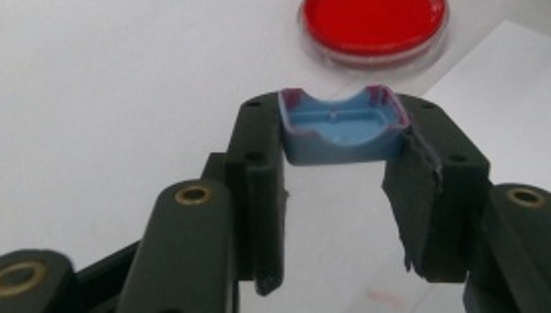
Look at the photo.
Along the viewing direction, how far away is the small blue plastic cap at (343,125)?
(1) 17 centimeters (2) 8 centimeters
(2)
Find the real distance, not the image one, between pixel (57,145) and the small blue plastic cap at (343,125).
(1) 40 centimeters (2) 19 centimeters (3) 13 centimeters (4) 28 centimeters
(2)
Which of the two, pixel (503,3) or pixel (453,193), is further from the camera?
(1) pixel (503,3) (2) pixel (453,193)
(1)
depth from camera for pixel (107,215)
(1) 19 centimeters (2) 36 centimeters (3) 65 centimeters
(1)
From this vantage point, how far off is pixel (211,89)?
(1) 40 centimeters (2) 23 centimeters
(2)
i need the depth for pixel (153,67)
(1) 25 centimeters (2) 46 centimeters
(1)
